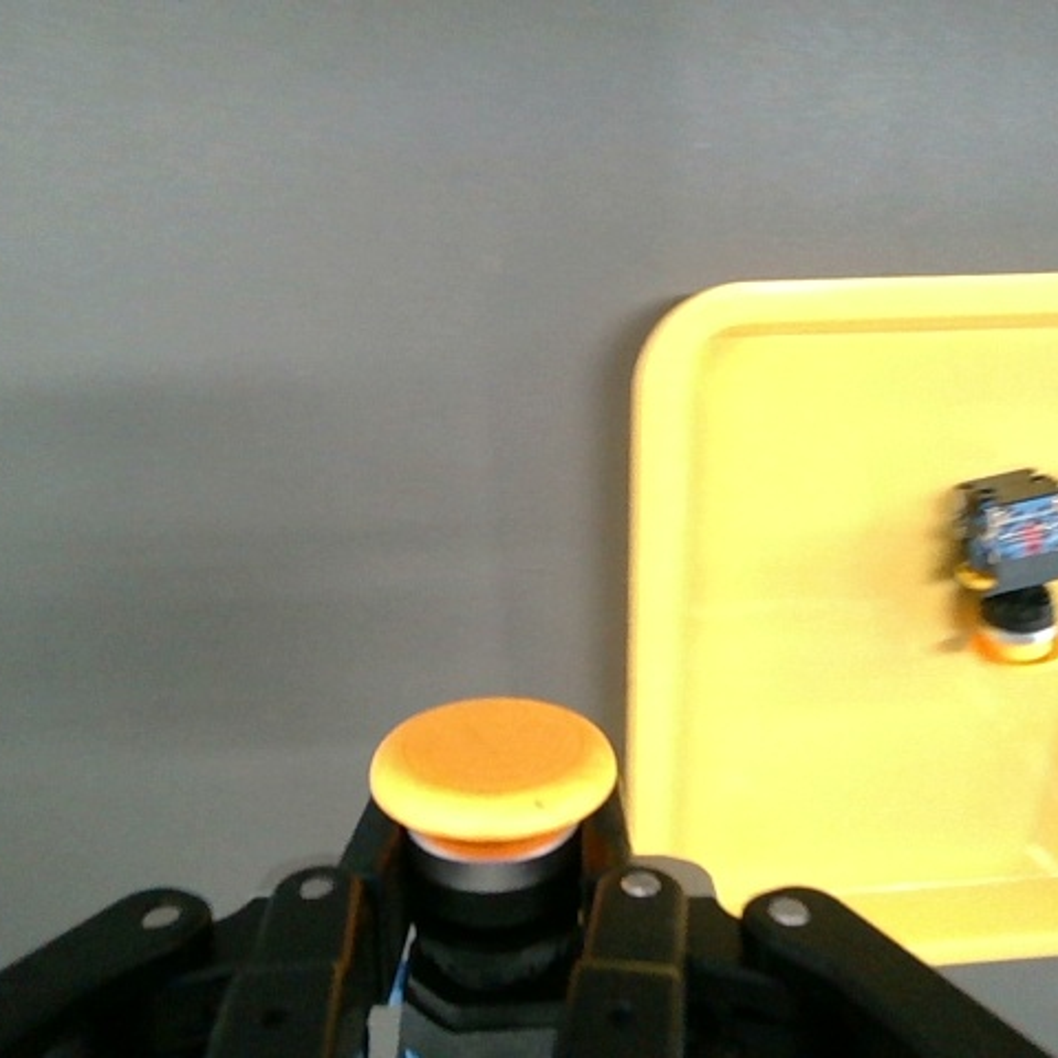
<question>In this image, is the orange-yellow cap at pixel 490,776 narrower than 7 cm? Reply YES or NO.</question>
<answer>YES</answer>
<question>How far from the orange-yellow cap at pixel 490,776 is the yellow tray at pixel 827,739 in centimetres? Roughly is fine. Just the number.</question>
<answer>31</answer>
<question>Give me the range from the camera to the yellow tray at pixel 827,739. In centimetres, please. Roughly is fine. Just the number.</question>
<answer>40</answer>
